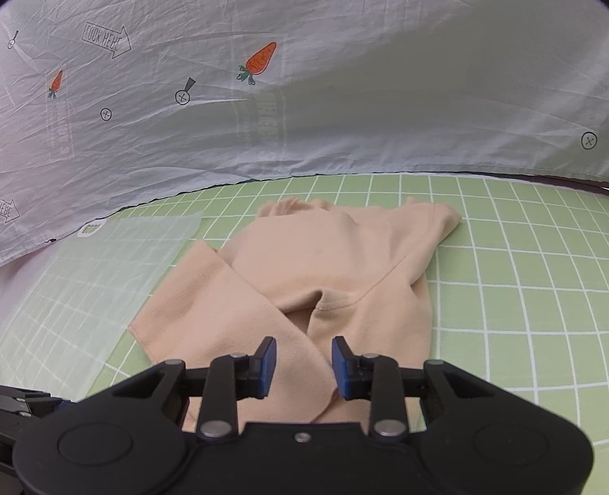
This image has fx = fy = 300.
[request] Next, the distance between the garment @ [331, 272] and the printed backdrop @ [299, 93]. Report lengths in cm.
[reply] Around 26.2 centimeters, point to point.
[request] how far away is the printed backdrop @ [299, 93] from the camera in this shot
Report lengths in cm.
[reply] The printed backdrop @ [299, 93] sits about 35.4 centimeters away.
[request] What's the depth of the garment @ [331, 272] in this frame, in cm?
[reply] Roughly 21.6 centimeters.
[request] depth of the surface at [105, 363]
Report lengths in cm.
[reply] Close to 23.2 centimeters.
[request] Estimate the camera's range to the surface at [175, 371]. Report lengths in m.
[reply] Close to 0.078 meters.
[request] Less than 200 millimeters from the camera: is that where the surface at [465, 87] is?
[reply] no
